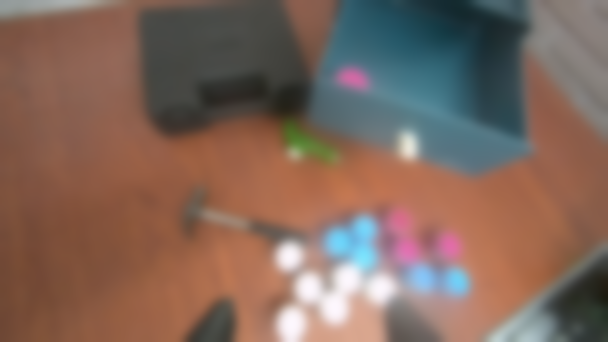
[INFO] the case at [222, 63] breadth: 22.8cm
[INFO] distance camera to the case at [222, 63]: 36.9cm
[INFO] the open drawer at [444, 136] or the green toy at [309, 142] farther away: The green toy
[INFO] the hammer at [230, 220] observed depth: 34.4cm
